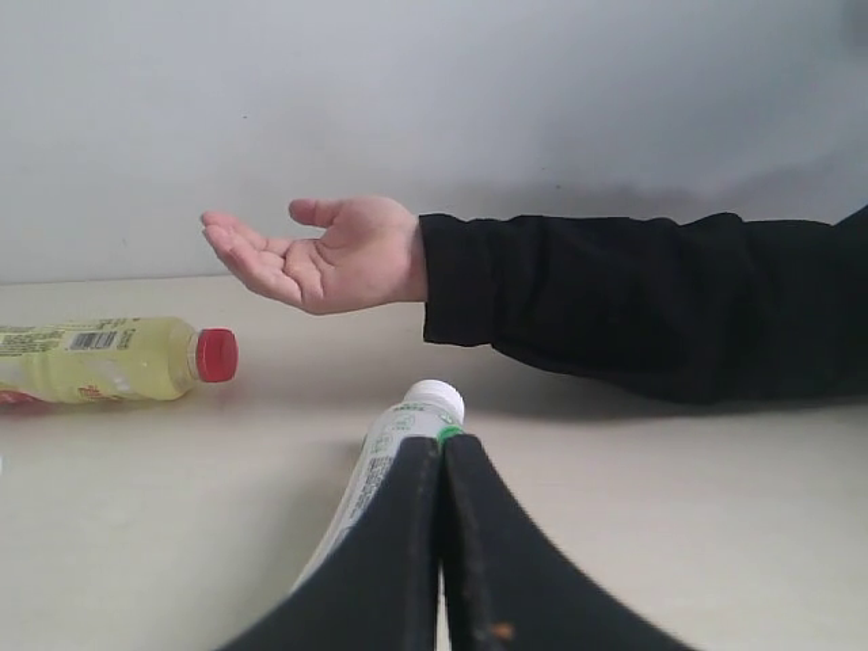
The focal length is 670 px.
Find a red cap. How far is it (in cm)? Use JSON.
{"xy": [219, 346], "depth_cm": 49.7}
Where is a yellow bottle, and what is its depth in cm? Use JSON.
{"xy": [73, 362], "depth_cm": 47.9}
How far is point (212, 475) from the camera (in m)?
0.44
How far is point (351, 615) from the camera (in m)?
0.07
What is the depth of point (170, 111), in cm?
63.9
